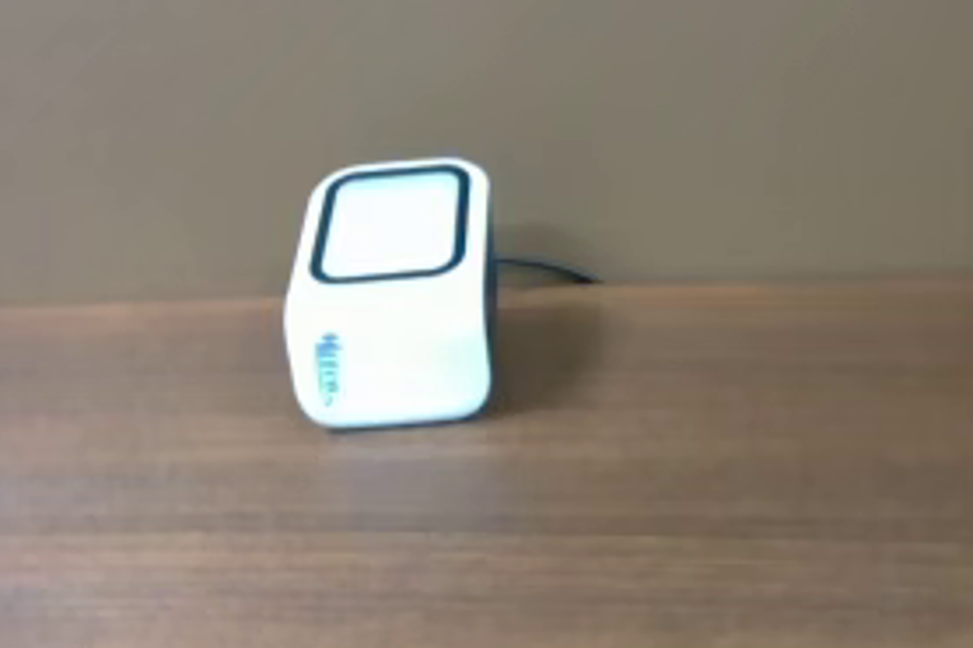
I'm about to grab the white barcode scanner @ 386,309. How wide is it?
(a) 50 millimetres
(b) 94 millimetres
(b) 94 millimetres
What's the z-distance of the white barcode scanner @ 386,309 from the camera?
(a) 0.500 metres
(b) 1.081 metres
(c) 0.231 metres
(a) 0.500 metres
